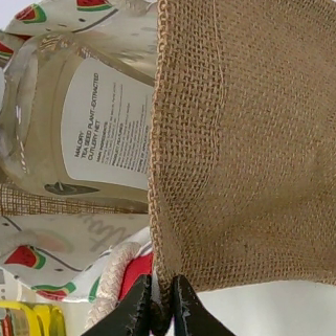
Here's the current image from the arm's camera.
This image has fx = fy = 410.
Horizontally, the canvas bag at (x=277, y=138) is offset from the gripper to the right.
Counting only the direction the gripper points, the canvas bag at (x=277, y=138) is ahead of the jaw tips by 4.8 centimeters.
